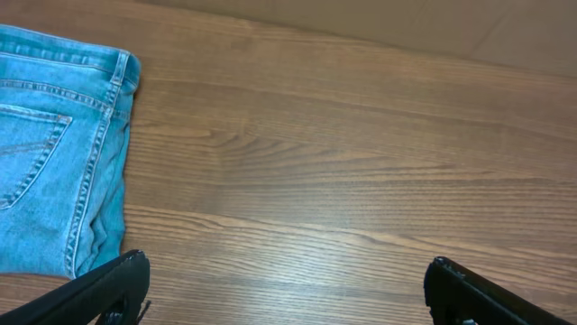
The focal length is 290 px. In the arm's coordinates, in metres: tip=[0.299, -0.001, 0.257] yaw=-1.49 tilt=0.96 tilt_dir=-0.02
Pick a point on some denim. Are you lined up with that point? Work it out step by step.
Denim: at (68, 79)
Going straight down, the gripper lands at: (251, 305)
Offset right in the image ~ -0.250 m
Offset up in the image ~ 0.246 m
Image right, in the arm's axes = (cos(yaw), sin(yaw)) = (cos(-1.49), sin(-1.49)) = (0.081, -0.997)
Image up, in the arm's axes = (-sin(yaw), cos(yaw)) = (0.997, 0.081)
Move = offset right * image right + offset up * image up = -0.250 * (0.081, -0.997) + 0.246 * (0.997, 0.081) = (0.225, 0.269) m
Target = tip + move = (0.299, -0.001) + (0.225, 0.269) = (0.524, 0.268) m
Distance to move = sqrt(0.225**2 + 0.269**2) = 0.351 m
Lined up (within 0.02 m)? 0.351 >= 0.02, so no
